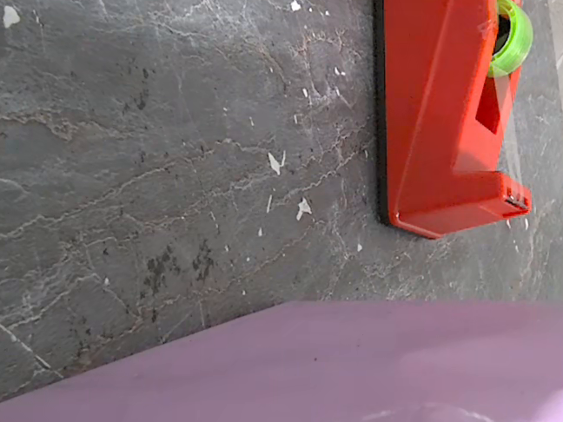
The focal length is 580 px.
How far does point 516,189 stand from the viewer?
28.9 centimetres

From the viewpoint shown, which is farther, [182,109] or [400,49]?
[400,49]

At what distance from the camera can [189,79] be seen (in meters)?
0.221

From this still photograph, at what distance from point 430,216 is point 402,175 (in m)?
0.025

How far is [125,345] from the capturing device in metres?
0.186

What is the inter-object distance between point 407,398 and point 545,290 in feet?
1.604

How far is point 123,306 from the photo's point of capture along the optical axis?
0.188 m

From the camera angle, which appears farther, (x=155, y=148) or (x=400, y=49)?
(x=400, y=49)

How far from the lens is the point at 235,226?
22.9 cm

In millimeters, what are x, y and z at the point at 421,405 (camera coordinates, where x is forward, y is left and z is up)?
(90, -23, -29)

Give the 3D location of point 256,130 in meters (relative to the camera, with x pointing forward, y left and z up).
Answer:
(0.245, 0.009, 0.031)

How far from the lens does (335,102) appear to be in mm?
292

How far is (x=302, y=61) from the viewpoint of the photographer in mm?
276

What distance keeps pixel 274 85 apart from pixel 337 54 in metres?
0.056

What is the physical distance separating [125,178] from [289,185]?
0.272ft

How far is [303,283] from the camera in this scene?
0.837ft

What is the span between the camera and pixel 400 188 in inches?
11.96

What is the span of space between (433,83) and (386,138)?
3.6 cm

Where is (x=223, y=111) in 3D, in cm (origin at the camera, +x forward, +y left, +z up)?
(23.3, 2.1, 3.6)

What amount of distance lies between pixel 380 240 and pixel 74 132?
6.82 inches

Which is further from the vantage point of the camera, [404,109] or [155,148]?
[404,109]
